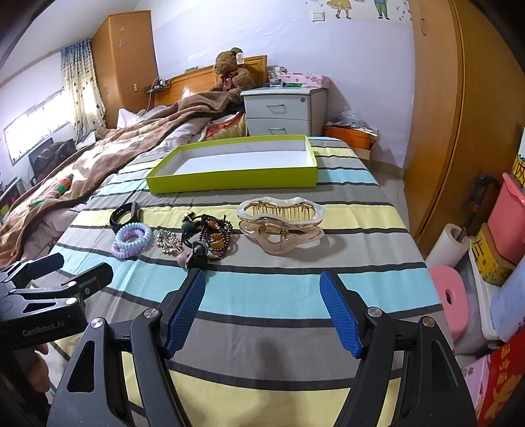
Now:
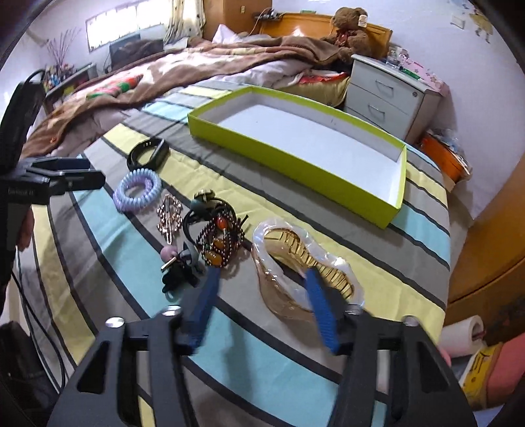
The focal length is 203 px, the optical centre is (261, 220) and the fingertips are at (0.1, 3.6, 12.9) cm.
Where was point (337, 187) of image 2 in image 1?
[271, 177]
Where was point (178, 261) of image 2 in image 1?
[194, 257]
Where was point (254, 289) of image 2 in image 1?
[254, 249]
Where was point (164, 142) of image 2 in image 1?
[135, 203]
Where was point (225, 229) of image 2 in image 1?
[216, 225]
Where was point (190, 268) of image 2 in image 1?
[206, 256]
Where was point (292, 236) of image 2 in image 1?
[260, 206]
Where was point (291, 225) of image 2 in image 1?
[256, 200]
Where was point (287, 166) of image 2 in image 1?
[234, 180]
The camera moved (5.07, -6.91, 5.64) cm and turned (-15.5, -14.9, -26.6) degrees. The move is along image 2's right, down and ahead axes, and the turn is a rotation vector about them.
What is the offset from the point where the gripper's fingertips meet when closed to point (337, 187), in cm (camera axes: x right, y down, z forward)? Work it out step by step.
In image 1: (271, 177)
Lens distortion: small
Without the rotation = (271, 177) rotated by (15.5, 14.9, 26.6) degrees = (364, 136)
Disparity in y = 136 - 187 = -51 px
Pixels from centre = 136 - 220 = -84 px
Depth = (focal length × move down - pixels from centre × move ahead) / disparity = (203 × (-6.91) - (-84) × 5.64) / (-51) = (-1402.73 - (-473.76)) / (-51) = -928.97 / (-51) = 18.2 cm
Right of the camera ≈ 7.3 cm
Down from the camera ≈ -3.2 cm
Offset = (right, down, depth) - fingertips = (7.3, -3.2, 18.2) - (0.1, 3.6, 12.9) = (7.2, -6.8, 5.3) cm
If I closed now, would that point be between the fingertips? no
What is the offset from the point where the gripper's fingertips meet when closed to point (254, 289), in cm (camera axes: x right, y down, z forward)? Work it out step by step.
In image 1: (254, 249)
Lens distortion: small
Without the rotation = (254, 249) rotated by (15.5, 14.9, 26.6) degrees = (306, 202)
Disparity in y = 202 - 289 = -87 px
Pixels from centre = 202 - 220 = -18 px
Depth = (focal length × move down - pixels from centre × move ahead) / disparity = (203 × (-6.91) - (-18) × 5.64) / (-87) = (-1402.73 - (-101.52)) / (-87) = -1301.21 / (-87) = 15.0 cm
Right of the camera ≈ -0.5 cm
Down from the camera ≈ 5.3 cm
Offset = (right, down, depth) - fingertips = (-0.5, 5.3, 15.0) - (0.1, 3.6, 12.9) = (-0.6, 1.7, 2.1) cm
If I closed now, would that point be between the fingertips? no
